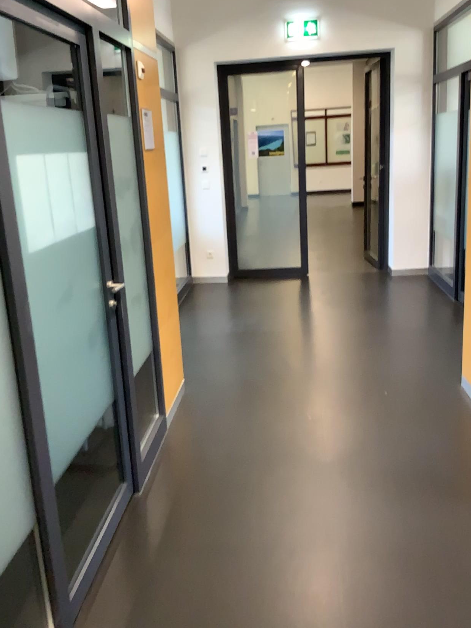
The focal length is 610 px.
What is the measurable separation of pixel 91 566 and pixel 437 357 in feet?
9.80

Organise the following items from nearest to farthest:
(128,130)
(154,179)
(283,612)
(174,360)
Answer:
(283,612) → (128,130) → (154,179) → (174,360)

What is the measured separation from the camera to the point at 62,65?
327cm

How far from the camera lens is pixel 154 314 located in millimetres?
3445

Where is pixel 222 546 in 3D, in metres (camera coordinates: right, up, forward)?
(-0.05, -0.93, 2.51)

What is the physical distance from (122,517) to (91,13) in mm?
2049

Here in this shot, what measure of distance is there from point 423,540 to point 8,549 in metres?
1.58

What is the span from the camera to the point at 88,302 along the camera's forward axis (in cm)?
245

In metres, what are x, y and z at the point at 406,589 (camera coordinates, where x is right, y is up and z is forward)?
(0.60, -0.97, 2.22)

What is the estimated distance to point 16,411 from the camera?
1.74 m

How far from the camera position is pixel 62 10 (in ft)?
6.61

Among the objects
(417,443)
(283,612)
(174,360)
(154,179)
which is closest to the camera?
(283,612)

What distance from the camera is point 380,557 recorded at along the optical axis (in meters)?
2.39

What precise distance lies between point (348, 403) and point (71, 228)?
215 centimetres

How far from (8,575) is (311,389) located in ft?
7.19

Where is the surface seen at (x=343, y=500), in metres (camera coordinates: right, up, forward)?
(0.48, -0.83, 2.77)

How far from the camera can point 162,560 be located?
2.44 metres

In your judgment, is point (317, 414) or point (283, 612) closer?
point (283, 612)

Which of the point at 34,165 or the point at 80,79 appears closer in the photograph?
the point at 34,165

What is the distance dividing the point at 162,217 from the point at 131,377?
3.64ft

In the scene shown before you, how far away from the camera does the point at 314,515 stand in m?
2.68

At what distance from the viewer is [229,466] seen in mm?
3126

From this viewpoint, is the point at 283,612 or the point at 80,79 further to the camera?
the point at 80,79
